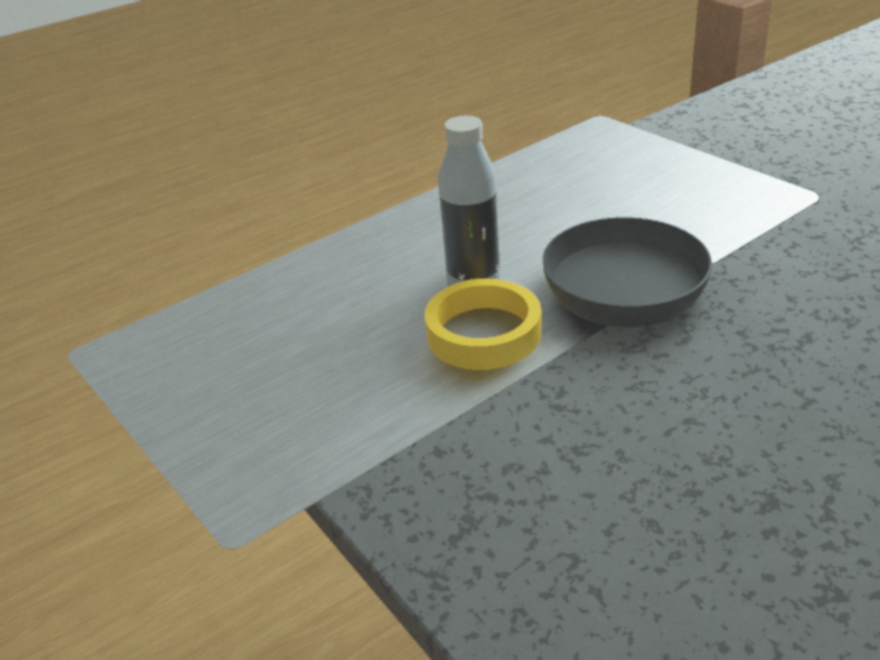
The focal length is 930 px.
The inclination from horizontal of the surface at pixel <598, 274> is 0 deg.
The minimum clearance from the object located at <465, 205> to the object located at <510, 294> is 1.2 cm.
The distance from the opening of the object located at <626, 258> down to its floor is 2.3 cm.
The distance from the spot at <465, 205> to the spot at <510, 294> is 8.5 cm.
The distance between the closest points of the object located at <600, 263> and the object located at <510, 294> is 2.0 cm.
